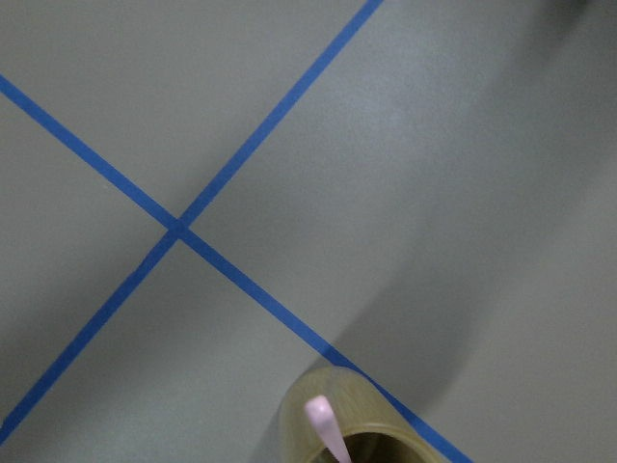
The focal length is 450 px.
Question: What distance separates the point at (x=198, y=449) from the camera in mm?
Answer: approx. 324 millimetres

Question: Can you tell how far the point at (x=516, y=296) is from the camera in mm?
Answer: approx. 351 millimetres

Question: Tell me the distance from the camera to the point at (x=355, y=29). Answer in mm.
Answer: approx. 363 millimetres

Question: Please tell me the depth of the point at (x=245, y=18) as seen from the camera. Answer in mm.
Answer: approx. 357 millimetres

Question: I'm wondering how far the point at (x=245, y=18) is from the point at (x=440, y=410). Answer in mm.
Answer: approx. 342 millimetres

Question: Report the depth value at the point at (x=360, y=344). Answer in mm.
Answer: approx. 339 millimetres

